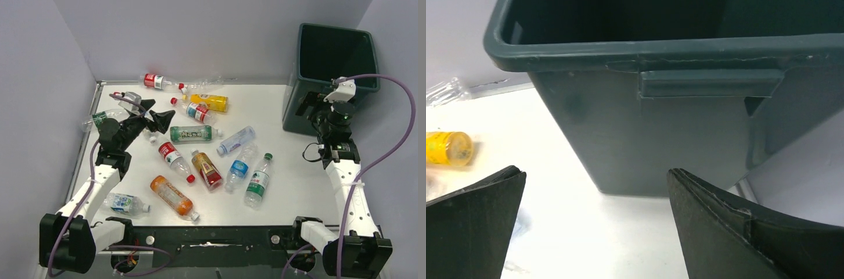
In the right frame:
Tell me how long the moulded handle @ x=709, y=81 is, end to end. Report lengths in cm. 7.4
